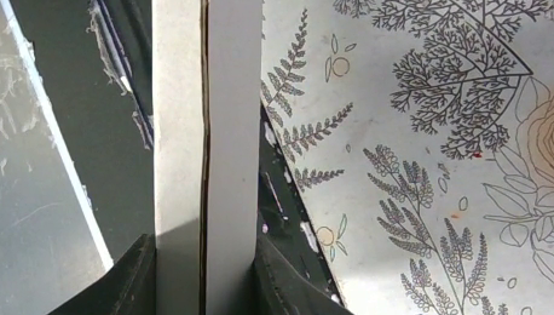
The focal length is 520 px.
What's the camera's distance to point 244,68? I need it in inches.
Roughly 4.7in from the viewpoint.
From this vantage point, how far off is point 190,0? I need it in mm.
It's 113mm away.
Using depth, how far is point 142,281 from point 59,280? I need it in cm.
Roughly 24.0cm in a straight line.
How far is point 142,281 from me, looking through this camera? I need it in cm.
It's 10.1cm away.
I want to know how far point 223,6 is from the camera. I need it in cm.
Looks like 11.1cm.
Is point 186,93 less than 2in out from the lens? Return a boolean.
False
